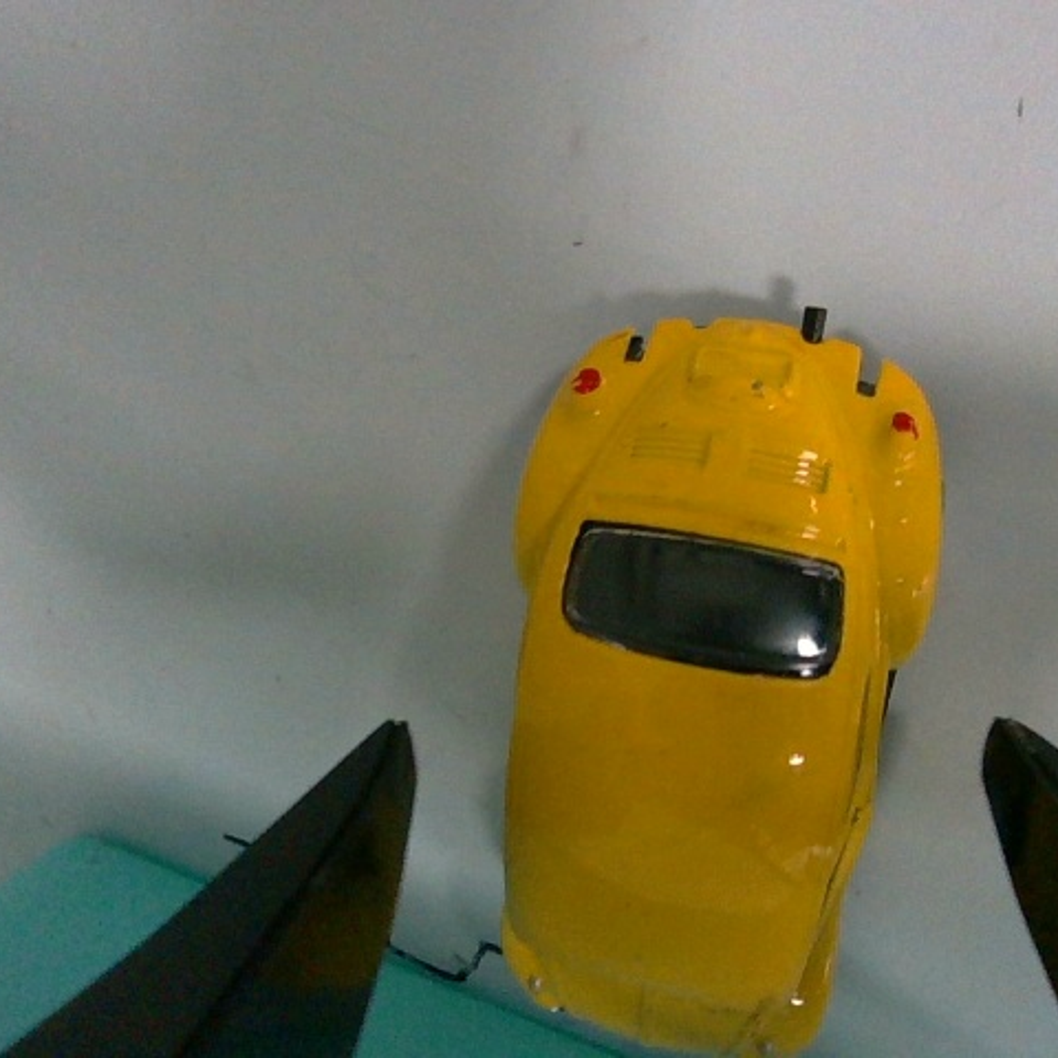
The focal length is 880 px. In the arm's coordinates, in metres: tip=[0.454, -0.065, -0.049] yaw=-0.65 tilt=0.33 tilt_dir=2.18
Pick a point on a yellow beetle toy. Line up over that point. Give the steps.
Yellow beetle toy: at (704, 706)
Going straight down, the gripper lands at: (682, 726)
Gap right in the picture ≈ 0.005 m
Gap up in the picture ≈ 0.015 m
Picture right, in the arm's axes = (cos(yaw), sin(yaw)) = (cos(-0.65), sin(-0.65)) = (0.796, -0.605)
Picture up, in the arm's axes = (-sin(yaw), cos(yaw)) = (0.605, 0.796)
Move = gap right · picture right + gap up · picture up = 0.005 · (0.796, -0.605) + 0.015 · (0.605, 0.796) = (0.013, 0.009) m
Goal = tip + move = (0.454, -0.065) + (0.013, 0.009) = (0.467, -0.056) m
Distance to move = √(0.013² + 0.009²) = 0.016 m
Lined up to begin with (within 0.02 m)? 0.016 < 0.02, so yes
